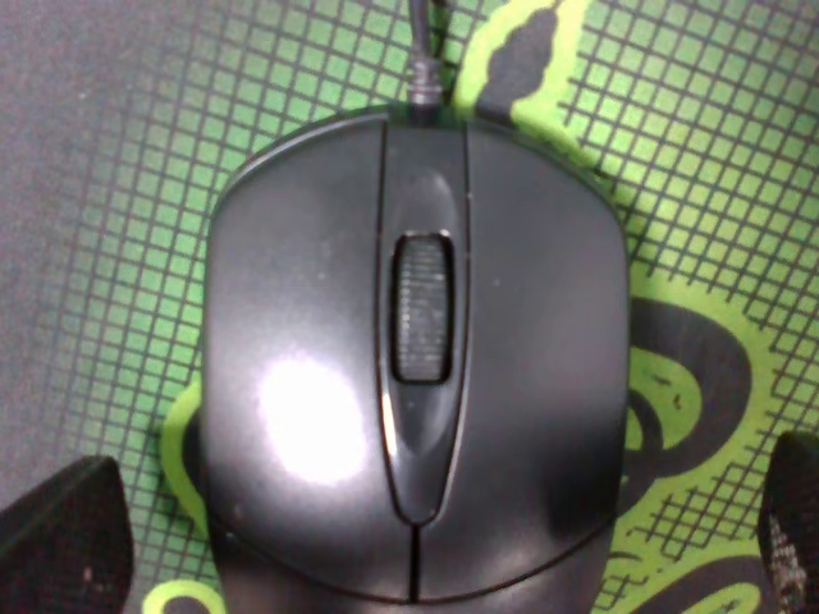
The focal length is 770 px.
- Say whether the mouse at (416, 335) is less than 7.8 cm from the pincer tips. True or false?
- True.
